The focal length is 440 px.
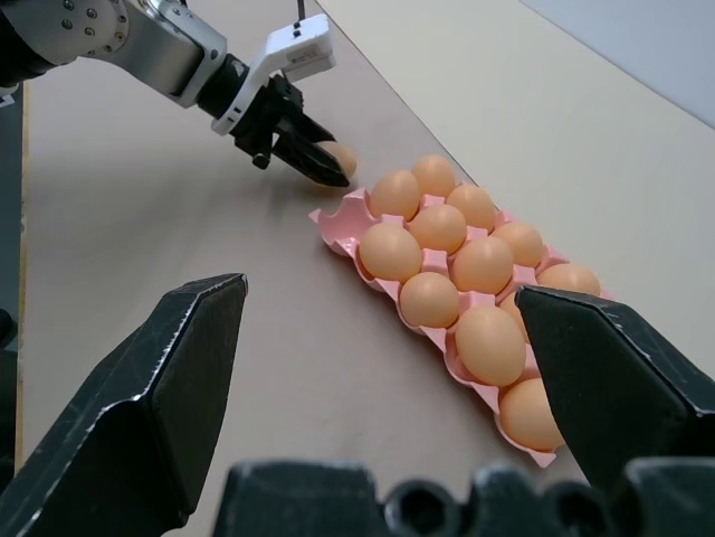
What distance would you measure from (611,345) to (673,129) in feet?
2.062

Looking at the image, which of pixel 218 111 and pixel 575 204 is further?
pixel 575 204

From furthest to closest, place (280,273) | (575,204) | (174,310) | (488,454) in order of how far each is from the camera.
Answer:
1. (575,204)
2. (280,273)
3. (488,454)
4. (174,310)

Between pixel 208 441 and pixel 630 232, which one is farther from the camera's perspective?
pixel 630 232

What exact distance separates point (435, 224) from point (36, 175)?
334 millimetres

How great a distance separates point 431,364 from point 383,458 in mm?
73

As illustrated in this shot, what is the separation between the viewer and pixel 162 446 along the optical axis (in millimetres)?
60

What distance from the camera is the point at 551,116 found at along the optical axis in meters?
0.540

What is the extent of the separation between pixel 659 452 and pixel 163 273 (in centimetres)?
31.0

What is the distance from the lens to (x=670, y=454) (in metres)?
0.059

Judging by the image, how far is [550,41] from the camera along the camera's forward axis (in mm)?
701

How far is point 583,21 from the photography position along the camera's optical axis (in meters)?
0.672

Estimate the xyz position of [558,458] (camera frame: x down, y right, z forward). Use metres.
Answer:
(0.115, 0.124, 0.260)

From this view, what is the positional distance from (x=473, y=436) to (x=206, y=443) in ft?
0.752

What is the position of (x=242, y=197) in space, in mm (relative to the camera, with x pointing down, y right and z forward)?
(-59, -93, 378)

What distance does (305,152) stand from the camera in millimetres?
360

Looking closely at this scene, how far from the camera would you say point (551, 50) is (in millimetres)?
678

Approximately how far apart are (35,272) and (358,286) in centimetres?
22.6

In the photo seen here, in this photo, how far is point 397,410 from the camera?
27.3 centimetres

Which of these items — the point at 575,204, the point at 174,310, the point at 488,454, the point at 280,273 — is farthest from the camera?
the point at 575,204

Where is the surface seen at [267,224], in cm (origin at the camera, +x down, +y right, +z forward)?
(-3.4, -6.8, 36.1)

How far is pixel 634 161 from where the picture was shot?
0.491 meters

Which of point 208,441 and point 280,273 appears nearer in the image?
point 208,441
